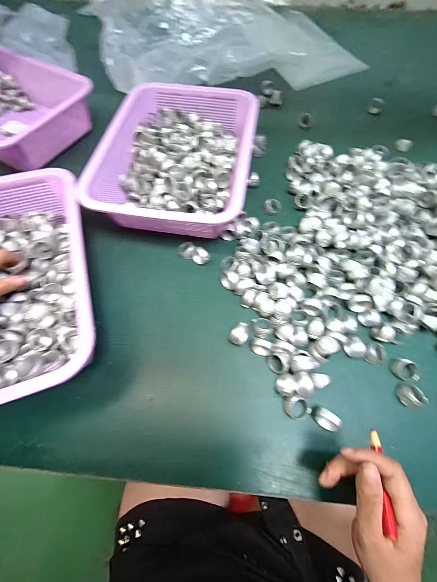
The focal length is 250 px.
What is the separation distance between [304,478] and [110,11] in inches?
39.61

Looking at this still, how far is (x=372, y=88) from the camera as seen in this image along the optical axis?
57.0 cm

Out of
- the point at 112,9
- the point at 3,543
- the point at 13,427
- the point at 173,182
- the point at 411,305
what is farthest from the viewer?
the point at 3,543

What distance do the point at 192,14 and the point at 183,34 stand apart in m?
0.051

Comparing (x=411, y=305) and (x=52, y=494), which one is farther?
(x=52, y=494)

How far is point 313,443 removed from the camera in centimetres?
27.5

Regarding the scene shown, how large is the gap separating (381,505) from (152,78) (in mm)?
759

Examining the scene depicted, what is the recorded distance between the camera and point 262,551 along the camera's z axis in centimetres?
31.3

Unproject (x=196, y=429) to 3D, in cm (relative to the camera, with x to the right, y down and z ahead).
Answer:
(-2.6, 15.8, 28.5)

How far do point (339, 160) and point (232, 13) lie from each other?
22.28 inches

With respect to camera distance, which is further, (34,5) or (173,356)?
(34,5)

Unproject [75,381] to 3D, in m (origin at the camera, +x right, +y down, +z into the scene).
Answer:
(-0.170, 0.107, 0.298)

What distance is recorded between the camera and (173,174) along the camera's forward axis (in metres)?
0.389

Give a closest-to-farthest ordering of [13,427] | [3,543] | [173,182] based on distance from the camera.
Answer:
[13,427] → [173,182] → [3,543]

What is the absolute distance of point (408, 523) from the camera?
0.186 m

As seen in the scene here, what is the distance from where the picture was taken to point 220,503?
15.02 inches

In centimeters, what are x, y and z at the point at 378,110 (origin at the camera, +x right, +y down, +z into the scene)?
(34.3, -38.7, 53.6)

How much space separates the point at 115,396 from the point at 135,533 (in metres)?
0.203

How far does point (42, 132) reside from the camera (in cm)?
42.5

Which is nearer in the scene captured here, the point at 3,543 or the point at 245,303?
the point at 245,303

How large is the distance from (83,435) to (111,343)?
10.3 cm

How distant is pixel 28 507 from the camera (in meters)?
0.855

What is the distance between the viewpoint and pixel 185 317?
0.338 metres
